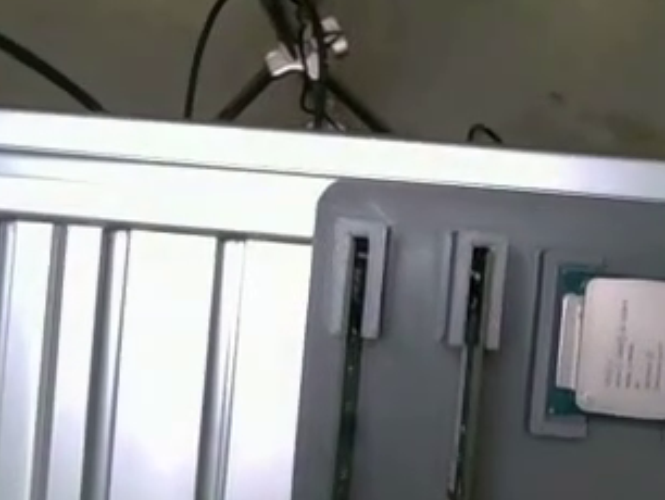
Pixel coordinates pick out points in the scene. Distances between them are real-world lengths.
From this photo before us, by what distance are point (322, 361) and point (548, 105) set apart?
0.93 metres

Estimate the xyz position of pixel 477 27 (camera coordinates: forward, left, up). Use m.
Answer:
(1.143, -0.190, 0.291)

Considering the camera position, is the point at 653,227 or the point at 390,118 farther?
the point at 390,118

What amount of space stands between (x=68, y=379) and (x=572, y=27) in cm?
99.8

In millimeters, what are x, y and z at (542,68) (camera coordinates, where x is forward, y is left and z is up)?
(1136, -275, 237)

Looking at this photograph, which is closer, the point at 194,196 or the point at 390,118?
the point at 194,196

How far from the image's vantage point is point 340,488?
0.27 m

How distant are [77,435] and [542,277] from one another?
163mm

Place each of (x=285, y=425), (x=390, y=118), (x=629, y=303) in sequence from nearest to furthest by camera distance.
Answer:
(x=629, y=303) → (x=285, y=425) → (x=390, y=118)

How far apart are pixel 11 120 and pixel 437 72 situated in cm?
90.0

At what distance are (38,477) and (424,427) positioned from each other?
0.439 ft

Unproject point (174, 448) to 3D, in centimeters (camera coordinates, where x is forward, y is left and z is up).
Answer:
(28.6, 5.3, -6.8)

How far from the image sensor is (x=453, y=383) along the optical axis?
27.4 centimetres

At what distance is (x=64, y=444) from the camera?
0.29m

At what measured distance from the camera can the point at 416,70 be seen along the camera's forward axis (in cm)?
114.2

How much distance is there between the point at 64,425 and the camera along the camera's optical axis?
0.29 meters

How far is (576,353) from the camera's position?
0.855 ft

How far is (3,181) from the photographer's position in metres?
0.29

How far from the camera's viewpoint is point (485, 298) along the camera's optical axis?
25.1 cm

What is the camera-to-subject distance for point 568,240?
27.3 cm

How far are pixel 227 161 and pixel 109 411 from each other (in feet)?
0.31

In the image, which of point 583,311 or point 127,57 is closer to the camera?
point 583,311

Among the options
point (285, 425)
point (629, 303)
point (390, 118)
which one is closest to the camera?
point (629, 303)
